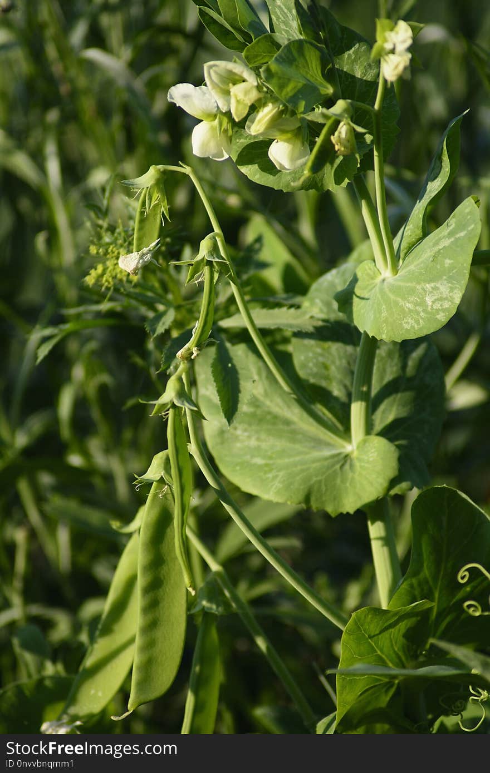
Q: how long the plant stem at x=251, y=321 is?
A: 3.9 inches
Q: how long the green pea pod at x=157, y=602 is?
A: 2.6 inches
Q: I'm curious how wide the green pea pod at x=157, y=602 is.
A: 0.6 inches
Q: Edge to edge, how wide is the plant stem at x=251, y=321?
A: 0.1 inches
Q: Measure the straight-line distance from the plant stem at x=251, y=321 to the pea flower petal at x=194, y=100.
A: 2.6 inches
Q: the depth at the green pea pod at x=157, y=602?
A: 12.6 inches
